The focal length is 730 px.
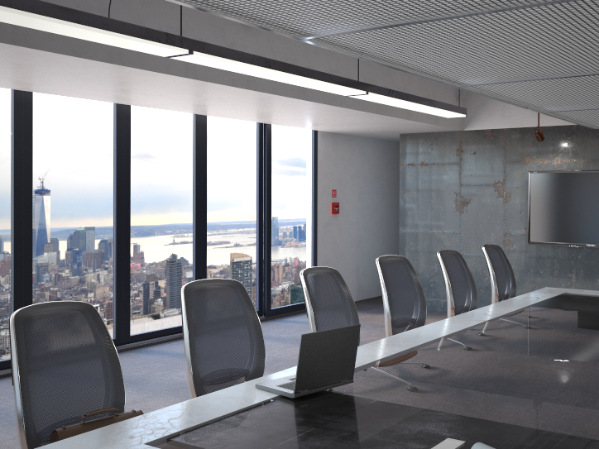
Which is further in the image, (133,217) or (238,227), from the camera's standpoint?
(238,227)

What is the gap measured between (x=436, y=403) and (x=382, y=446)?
0.59 meters

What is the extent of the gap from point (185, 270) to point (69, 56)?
397 centimetres

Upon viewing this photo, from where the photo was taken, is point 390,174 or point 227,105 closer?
point 227,105

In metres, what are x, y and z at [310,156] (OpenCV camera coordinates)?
(0.16, -0.96, 10.38)

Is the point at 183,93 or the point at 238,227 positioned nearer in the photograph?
the point at 183,93

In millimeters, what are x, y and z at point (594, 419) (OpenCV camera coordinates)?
(1142, 756, 2809)

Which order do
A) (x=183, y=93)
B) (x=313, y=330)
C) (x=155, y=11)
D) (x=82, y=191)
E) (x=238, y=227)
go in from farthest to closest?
(x=238, y=227) > (x=82, y=191) > (x=183, y=93) > (x=155, y=11) > (x=313, y=330)

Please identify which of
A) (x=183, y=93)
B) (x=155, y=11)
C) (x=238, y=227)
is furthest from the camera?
(x=238, y=227)

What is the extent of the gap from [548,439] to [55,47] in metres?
3.86

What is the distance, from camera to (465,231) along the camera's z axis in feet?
33.0

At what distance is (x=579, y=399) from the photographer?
309cm

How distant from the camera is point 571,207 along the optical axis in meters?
9.05

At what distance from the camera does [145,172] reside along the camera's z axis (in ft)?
26.4

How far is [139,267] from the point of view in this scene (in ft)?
26.3

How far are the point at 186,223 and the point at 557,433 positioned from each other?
637 cm

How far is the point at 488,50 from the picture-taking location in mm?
3466

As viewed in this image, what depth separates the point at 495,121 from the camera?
9.75m

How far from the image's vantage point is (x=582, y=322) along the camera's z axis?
16.3 ft

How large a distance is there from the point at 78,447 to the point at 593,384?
88.4 inches

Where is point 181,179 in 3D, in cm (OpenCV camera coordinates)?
(-135, -52, 847)

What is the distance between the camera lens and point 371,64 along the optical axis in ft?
26.4

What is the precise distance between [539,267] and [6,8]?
768 centimetres
